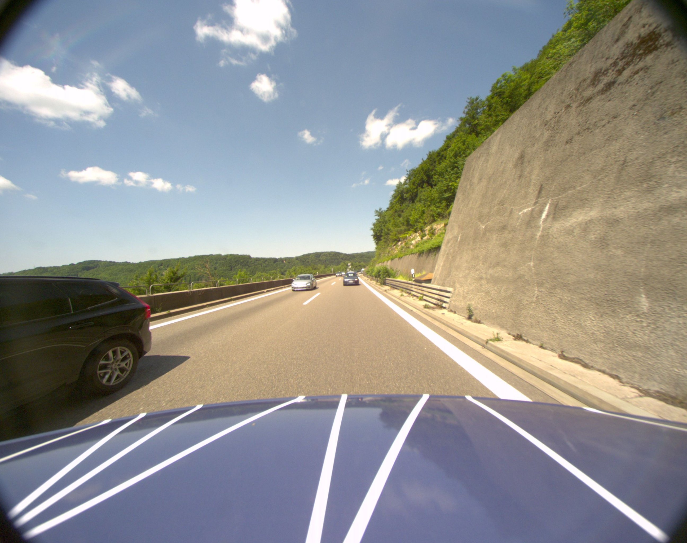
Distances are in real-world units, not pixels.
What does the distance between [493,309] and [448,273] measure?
320cm

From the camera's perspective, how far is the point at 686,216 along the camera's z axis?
2.61 meters

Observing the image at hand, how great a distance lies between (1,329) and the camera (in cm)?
235

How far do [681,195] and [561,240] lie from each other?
4.77 ft

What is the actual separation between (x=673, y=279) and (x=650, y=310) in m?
0.39

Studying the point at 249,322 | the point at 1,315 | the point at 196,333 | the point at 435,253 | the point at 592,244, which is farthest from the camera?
the point at 435,253

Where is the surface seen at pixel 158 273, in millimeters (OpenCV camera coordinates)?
(-13329, -50, 17270)

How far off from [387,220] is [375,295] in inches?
2483

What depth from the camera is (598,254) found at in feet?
11.3

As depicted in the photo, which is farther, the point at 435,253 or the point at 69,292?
the point at 435,253

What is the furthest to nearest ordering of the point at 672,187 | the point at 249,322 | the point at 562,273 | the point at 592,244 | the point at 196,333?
1. the point at 249,322
2. the point at 196,333
3. the point at 562,273
4. the point at 592,244
5. the point at 672,187

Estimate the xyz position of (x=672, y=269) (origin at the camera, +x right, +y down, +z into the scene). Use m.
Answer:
(3.59, -0.05, 2.64)

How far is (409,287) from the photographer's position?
43.0 ft

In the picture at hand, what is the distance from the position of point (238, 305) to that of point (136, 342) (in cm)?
1000

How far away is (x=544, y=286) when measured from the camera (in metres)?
4.28

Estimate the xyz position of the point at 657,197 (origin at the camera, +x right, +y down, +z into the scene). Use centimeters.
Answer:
(380, -93, 293)

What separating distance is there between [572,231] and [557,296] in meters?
1.08

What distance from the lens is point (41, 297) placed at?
9.35 ft

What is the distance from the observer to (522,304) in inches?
185

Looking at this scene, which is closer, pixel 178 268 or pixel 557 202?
pixel 557 202

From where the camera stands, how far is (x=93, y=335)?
3.07 meters

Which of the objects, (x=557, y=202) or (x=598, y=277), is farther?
(x=557, y=202)

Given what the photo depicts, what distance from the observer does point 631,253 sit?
3044 mm
